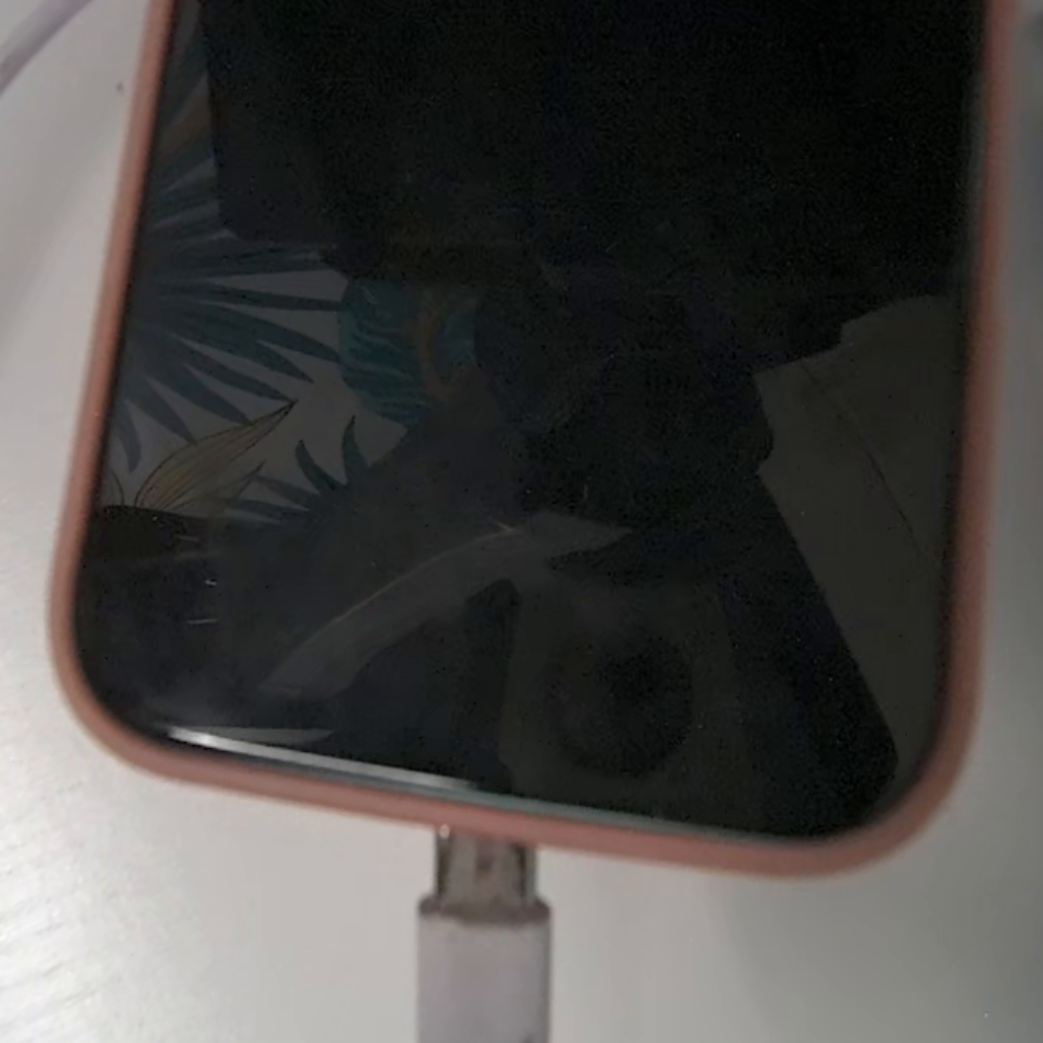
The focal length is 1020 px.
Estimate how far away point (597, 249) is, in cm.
7.6
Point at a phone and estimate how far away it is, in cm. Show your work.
Location: (523, 516)
Opposite edges: (119, 210), (994, 259)
Span in pixels = sqrt((994 - 119)**2 + (259 - 210)**2) = 876 px
Physical span ~ 6.5 cm
Distance = focal length * physical span / span in pixels = 1020 * 6.5 / 876 = 7.6 cm
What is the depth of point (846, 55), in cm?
7.6
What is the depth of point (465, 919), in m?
0.078
